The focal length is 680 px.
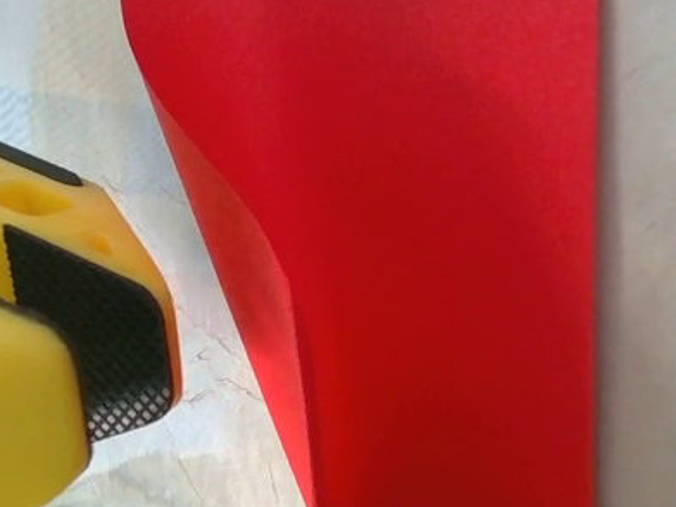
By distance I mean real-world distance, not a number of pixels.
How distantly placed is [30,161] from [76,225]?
2.5 centimetres

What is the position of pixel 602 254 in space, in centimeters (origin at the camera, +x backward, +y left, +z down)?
(-7.3, -2.8, 0.0)

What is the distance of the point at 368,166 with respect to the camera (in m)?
0.10

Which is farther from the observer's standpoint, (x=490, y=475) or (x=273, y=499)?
(x=273, y=499)

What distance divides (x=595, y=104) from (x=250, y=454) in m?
0.09

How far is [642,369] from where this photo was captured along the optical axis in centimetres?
6.8

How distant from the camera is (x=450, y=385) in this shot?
86mm

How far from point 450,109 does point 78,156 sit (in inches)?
6.79

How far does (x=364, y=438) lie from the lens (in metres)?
0.10

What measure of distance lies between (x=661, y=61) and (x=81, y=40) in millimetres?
200

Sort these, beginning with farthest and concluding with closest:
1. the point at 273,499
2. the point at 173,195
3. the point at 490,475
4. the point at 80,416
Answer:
the point at 173,195
the point at 273,499
the point at 490,475
the point at 80,416

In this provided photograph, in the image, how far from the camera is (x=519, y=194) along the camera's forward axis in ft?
0.26

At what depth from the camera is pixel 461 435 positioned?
0.278 ft

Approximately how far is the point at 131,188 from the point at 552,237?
0.14 meters

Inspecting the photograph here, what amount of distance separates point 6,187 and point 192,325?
0.07 m

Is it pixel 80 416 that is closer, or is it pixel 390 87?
pixel 80 416

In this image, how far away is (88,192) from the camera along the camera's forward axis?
99mm

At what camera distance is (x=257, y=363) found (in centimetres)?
12.8

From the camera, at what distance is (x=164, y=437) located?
166mm

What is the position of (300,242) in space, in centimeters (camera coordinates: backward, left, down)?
(-11.2, 0.6, -0.2)

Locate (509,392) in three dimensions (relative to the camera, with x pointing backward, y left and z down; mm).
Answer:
(-80, -20, 16)

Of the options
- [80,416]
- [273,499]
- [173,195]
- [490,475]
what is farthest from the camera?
[173,195]

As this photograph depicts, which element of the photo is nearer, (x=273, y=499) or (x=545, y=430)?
(x=545, y=430)
